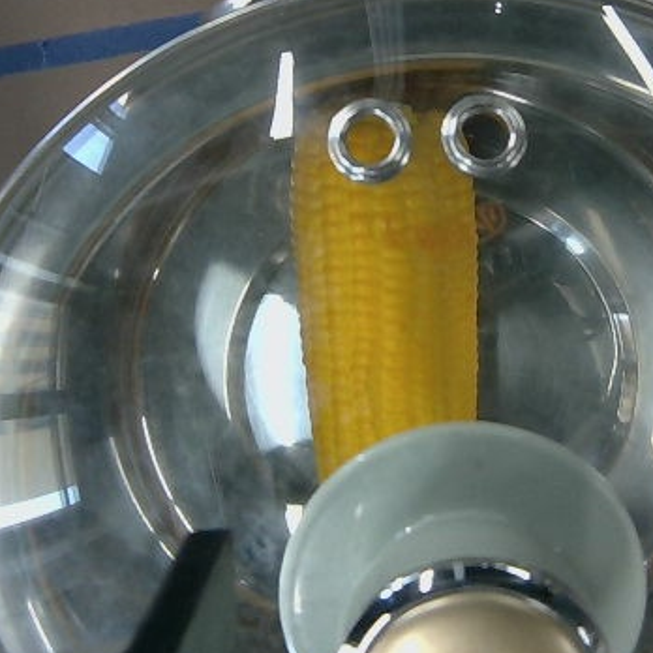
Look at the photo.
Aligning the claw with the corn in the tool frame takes 1.8 cm left and 4.7 cm up.
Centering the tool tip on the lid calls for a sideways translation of 0.8 cm left.
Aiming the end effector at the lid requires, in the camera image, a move up.
